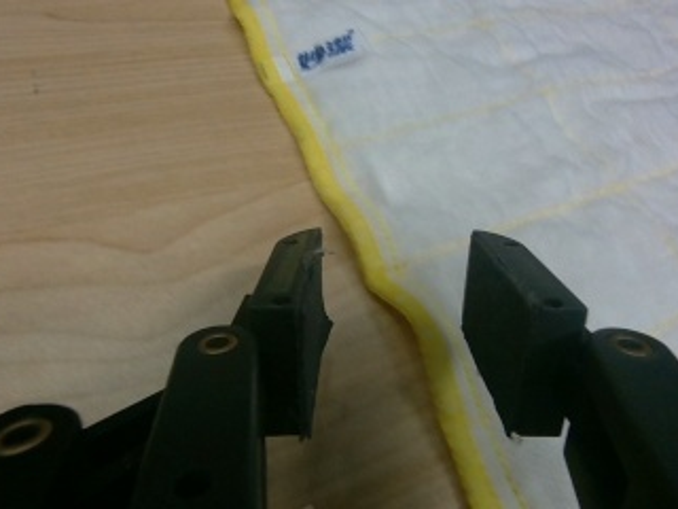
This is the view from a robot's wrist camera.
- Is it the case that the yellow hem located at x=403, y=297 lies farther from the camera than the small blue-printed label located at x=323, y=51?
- No.
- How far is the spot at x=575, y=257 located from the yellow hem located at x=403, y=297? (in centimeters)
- Around 5.8 cm.
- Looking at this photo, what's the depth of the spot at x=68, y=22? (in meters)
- Around 0.171 m.
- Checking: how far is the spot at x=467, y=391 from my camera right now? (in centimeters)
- Around 11.5 cm.
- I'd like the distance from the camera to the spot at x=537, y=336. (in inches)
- Around 2.8 in.
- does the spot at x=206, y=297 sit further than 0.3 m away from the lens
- No.
